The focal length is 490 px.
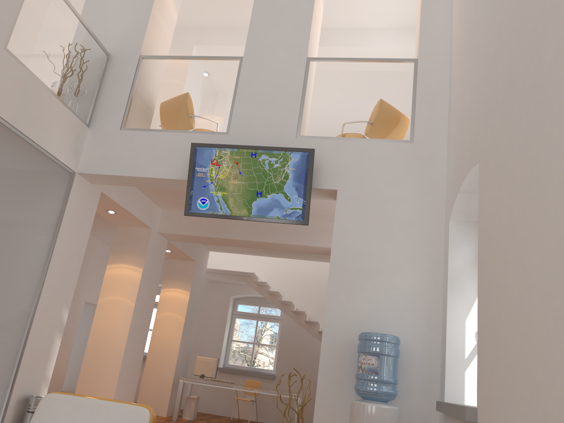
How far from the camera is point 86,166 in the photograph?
5900 millimetres

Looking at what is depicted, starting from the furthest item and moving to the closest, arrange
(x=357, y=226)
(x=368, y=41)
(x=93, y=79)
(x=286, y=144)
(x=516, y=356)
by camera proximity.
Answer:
(x=368, y=41)
(x=93, y=79)
(x=286, y=144)
(x=357, y=226)
(x=516, y=356)

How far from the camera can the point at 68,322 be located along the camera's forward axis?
10.3 metres

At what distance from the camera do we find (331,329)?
480 cm

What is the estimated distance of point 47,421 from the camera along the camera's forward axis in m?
3.73

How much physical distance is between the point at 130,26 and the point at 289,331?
7325 millimetres

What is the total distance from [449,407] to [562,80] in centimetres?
248

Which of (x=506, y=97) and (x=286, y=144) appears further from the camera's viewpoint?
(x=286, y=144)

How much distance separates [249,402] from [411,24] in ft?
27.4

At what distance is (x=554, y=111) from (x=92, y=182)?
17.8 ft

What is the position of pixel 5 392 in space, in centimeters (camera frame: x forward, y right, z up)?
(503, -285, -187)

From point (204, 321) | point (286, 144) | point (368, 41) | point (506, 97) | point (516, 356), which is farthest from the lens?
point (204, 321)

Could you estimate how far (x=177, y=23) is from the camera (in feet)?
30.2

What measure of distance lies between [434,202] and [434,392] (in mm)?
1851

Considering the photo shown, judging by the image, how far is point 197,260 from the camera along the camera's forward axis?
33.2 feet

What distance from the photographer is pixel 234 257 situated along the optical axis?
12.0 meters

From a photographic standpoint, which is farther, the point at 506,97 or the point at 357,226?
the point at 357,226

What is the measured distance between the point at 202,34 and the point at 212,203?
5.04 m

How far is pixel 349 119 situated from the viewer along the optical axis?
5.57m

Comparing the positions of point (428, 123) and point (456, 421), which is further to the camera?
point (428, 123)

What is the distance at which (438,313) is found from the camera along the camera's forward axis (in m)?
4.69

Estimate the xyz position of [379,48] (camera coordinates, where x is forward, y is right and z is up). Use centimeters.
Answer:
(850, 170, 283)

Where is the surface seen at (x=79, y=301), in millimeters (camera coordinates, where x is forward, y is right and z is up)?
(10654, -4427, -1964)
